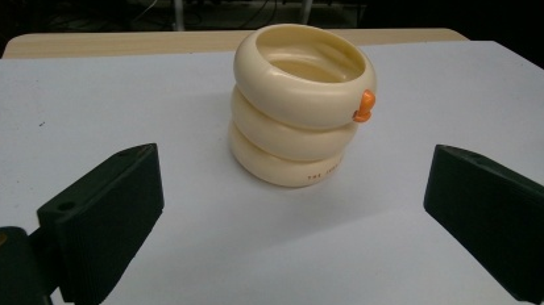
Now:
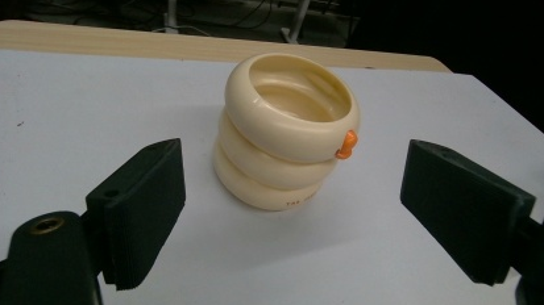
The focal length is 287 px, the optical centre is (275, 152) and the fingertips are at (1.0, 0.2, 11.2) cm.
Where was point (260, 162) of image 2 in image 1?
[276, 135]
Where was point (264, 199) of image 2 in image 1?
[284, 175]
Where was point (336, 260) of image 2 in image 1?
[365, 233]
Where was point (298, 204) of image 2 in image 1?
[320, 177]
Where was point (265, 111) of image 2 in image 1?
[275, 78]
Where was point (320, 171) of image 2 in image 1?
[340, 138]
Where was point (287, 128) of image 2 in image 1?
[300, 93]
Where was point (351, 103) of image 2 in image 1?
[364, 63]
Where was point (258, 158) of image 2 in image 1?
[274, 130]
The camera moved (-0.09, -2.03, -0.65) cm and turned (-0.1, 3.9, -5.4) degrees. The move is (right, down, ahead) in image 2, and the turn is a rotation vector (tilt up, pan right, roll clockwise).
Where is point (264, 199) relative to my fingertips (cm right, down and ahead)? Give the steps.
In image 1: (284, 175)
Lens distortion: small
Without the rotation = (284, 175) rotated by (0.1, -3.9, 5.4) degrees = (262, 174)
Shift in y = 174 - 199 = -25 px
Pixels from centre = 174 - 152 = 22 px
Depth = (focal length * move down - pixels from centre * move ahead) / shift = (287 * (-2.03) - 22 * (-0.65)) / (-25) = (-582.61 - (-14.3)) / (-25) = -568.31 / (-25) = 22.7 cm
Right of the camera = (x - centre x) * depth / focal length = (264 - 275) * 22.7 / 287 = -0.9 cm
Down from the camera = (y - centre y) * depth / focal length = (199 - 152) * 22.7 / 287 = 3.7 cm
From the fingertips = (right, down, depth) - fingertips = (-0.9, 3.7, 22.7) - (1.0, 0.2, 11.2) = (-1.9, 3.5, 11.5) cm
If I closed now, would that point be between the fingertips? no
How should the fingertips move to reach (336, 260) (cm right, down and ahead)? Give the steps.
In image 1: (365, 233)
Lens distortion: small
Without the rotation = (365, 233) rotated by (0.1, -3.9, 5.4) degrees = (336, 238)
Shift in y = 238 - 260 = -22 px
Pixels from centre = 238 - 152 = 86 px
Depth = (focal length * move down - pixels from centre * move ahead) / shift = (287 * (-2.03) - 86 * (-0.65)) / (-22) = (-582.61 - (-55.9)) / (-22) = -526.71 / (-22) = 23.9 cm
Right of the camera = (x - centre x) * depth / focal length = (336 - 275) * 23.9 / 287 = 5.1 cm
Down from the camera = (y - centre y) * depth / focal length = (260 - 152) * 23.9 / 287 = 9.0 cm
From the fingertips = (right, down, depth) - fingertips = (5.1, 9.0, 23.9) - (1.0, 0.2, 11.2) = (4.1, 8.8, 12.7) cm
If I closed now, would that point be between the fingertips? no
